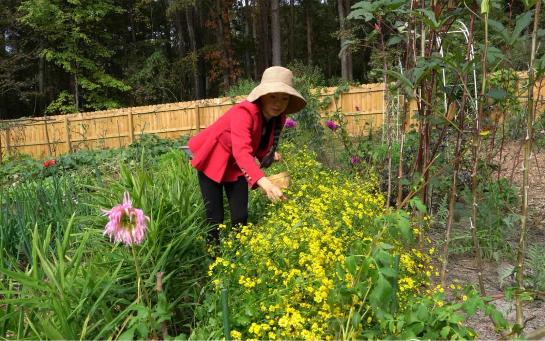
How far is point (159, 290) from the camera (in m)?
1.166
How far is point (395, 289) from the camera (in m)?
1.420
